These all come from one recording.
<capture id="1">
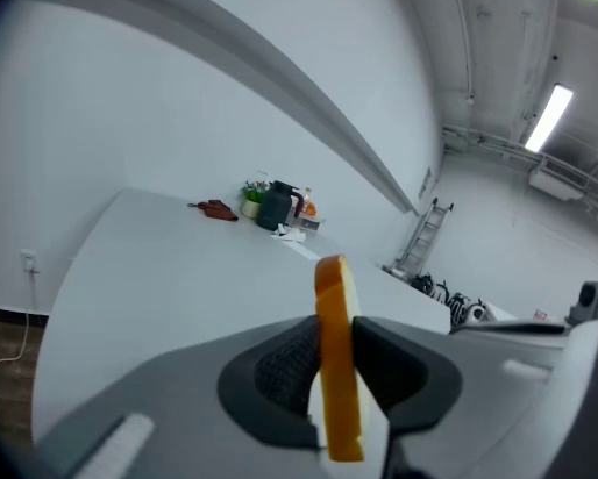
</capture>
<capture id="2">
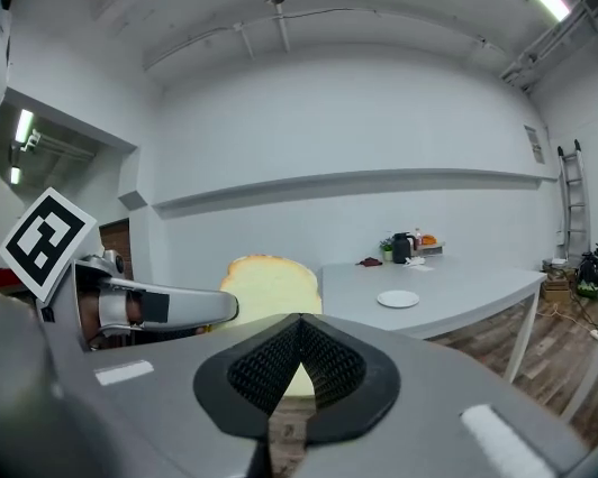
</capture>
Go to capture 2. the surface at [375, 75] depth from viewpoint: 1.10 m
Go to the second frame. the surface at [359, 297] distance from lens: 0.65 m
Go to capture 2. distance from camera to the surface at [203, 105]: 1.29 m
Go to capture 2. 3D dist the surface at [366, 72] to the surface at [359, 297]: 1.91 m
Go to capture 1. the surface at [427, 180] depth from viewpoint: 2.32 m
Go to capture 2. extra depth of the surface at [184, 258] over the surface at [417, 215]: 0.27 m
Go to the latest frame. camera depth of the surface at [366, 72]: 1.11 m
